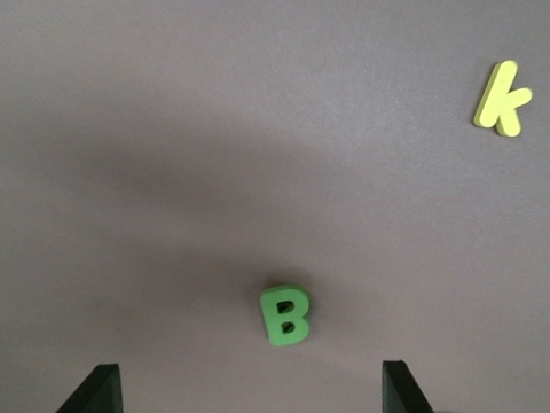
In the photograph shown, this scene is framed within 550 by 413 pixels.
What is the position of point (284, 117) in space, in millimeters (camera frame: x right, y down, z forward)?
(5, -45, 225)

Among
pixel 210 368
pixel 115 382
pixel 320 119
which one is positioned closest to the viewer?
pixel 115 382

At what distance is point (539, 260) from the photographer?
9.33 inches

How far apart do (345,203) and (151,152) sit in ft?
0.341

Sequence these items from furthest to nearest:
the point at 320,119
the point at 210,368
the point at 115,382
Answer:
the point at 210,368
the point at 320,119
the point at 115,382

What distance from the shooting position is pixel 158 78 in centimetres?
22.3

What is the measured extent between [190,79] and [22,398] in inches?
8.07

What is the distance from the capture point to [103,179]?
9.13 inches

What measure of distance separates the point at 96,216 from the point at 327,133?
0.421 feet

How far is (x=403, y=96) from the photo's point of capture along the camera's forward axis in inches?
8.78

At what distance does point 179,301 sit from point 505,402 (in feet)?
0.643

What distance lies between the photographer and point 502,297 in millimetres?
241

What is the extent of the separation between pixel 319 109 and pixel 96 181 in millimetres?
121

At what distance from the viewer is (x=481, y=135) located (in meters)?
0.226

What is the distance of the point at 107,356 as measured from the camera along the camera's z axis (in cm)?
24.9

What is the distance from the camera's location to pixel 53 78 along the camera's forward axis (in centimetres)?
22.3

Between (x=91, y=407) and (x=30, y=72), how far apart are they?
0.173m

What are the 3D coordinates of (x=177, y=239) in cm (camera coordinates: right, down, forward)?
(-5.2, 1.7, 23.7)

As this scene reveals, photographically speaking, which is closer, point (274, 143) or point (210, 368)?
point (274, 143)

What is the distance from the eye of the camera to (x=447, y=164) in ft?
0.750

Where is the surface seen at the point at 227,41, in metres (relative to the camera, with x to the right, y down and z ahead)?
(-0.024, -0.081, 0.219)

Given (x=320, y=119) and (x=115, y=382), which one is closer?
(x=115, y=382)
